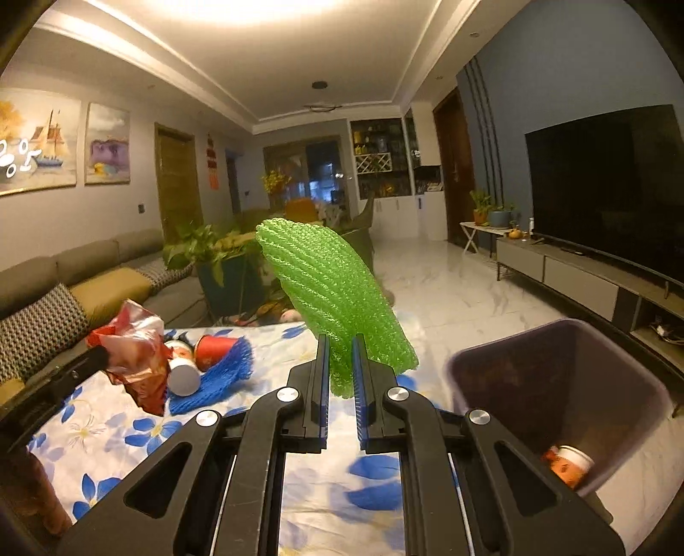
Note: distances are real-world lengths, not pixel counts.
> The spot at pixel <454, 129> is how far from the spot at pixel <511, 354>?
3.89 m
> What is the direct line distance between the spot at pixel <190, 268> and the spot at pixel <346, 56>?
2.96 m
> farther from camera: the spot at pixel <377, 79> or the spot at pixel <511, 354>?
the spot at pixel <377, 79>
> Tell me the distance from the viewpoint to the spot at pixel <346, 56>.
2.33 m
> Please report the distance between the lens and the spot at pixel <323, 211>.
3.42 m
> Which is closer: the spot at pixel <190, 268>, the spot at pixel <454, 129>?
the spot at pixel <190, 268>
